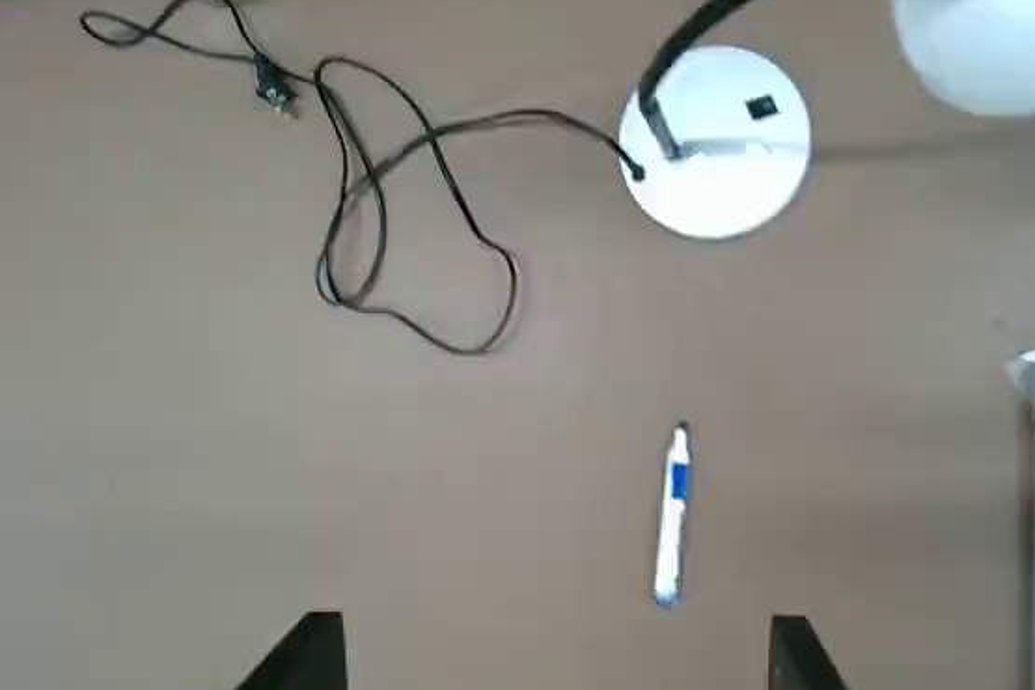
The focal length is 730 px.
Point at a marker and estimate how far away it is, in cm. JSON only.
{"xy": [677, 465], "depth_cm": 54.3}
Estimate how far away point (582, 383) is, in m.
0.56
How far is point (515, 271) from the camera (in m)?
0.56
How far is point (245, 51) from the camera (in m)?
0.59
